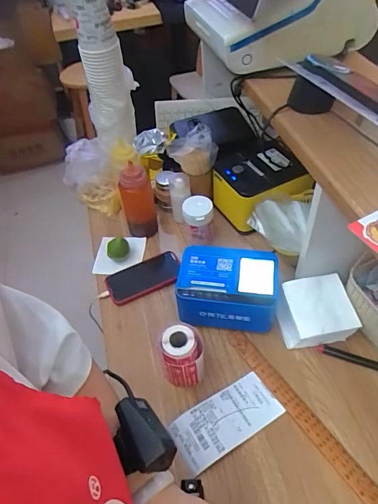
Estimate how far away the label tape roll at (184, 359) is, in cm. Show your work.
Edge pixels: (179, 323), (188, 387)
Physical span ≈ 10.4 cm
Apparent span = sqrt((188 - 179)^2 + (387 - 323)^2) = 65 px
Focal length ≈ 380 px
Depth = focal length * physical span / apparent span = 380 * 10.4 / 65 = 60.8 cm
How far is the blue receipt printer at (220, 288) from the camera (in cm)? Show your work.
Edge pixels: (175, 287), (278, 287)
Physical span ≈ 18.5 cm
Apparent span = 278 - 175 = 103 px
Depth = focal length * physical span / apparent span = 380 * 18.5 / 103 = 68.3 cm
